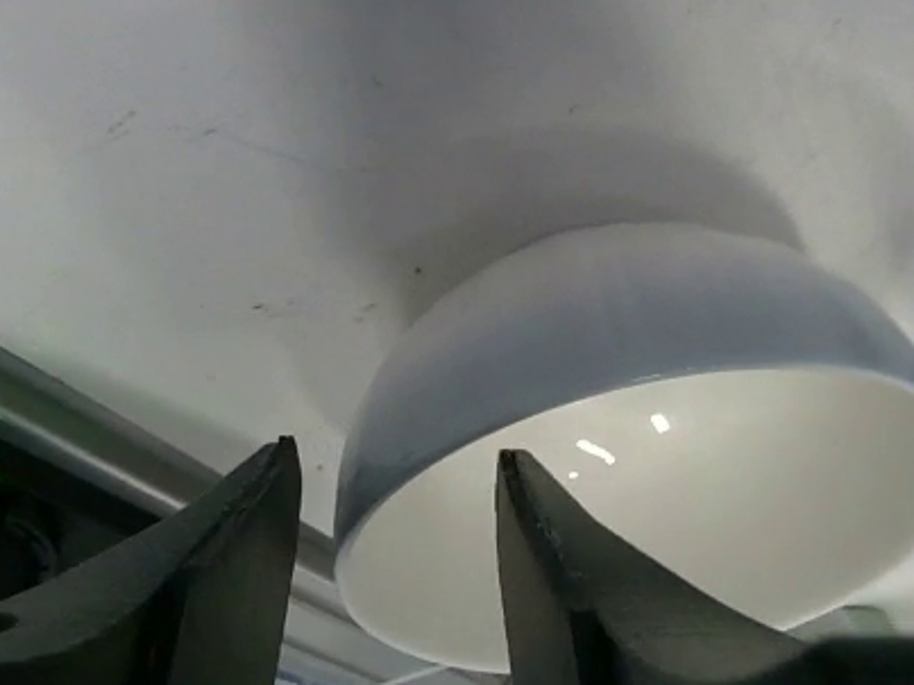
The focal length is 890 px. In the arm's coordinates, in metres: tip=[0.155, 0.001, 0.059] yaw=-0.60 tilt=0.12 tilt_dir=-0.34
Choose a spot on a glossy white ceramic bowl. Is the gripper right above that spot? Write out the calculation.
Glossy white ceramic bowl: at (722, 398)
Going straight down, the gripper lands at: (393, 449)
Offset right in the image ≈ 0.085 m
Offset up in the image ≈ -0.048 m (measured in the arm's xy plane; from this camera angle, the point appears above the landing spot)
Image right, in the arm's axes = (cos(yaw), sin(yaw)) = (cos(-0.60), sin(-0.60)) = (0.825, -0.565)
Image up, in the arm's axes = (-sin(yaw), cos(yaw)) = (0.565, 0.825)
Move = offset right × image right + offset up × image up = 0.085 × (0.825, -0.565) + (-0.048) × (0.565, 0.825) = (0.043, -0.088) m
Target = tip + move = (0.155, 0.001) + (0.043, -0.088) = (0.198, -0.087) m
Length of the move = √(0.043² + (-0.088)²) = 0.098 m
Lined up (within 0.02 m)? 0.098 ≥ 0.02, so no
